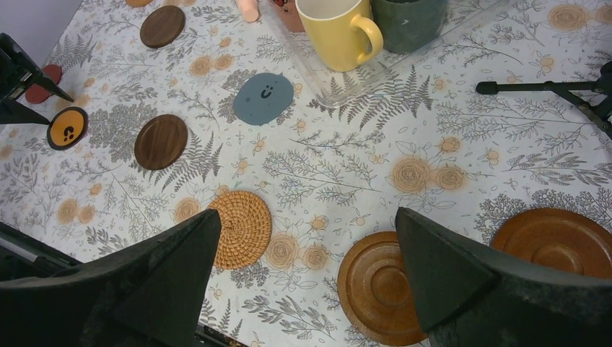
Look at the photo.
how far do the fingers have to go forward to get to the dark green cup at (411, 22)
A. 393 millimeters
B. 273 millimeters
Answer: B.
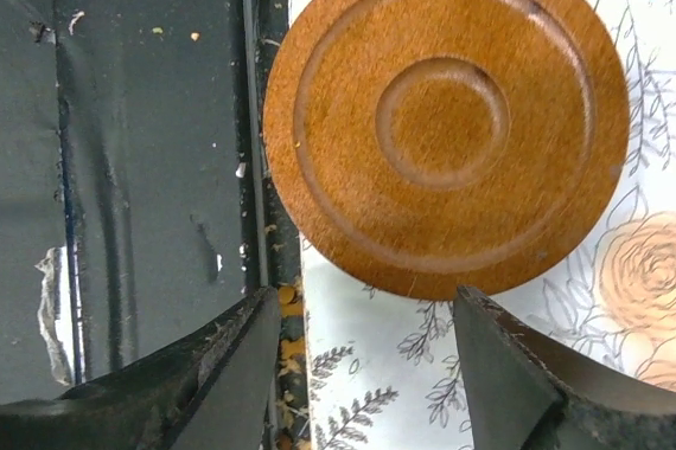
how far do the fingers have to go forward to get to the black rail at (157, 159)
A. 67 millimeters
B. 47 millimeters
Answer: B.
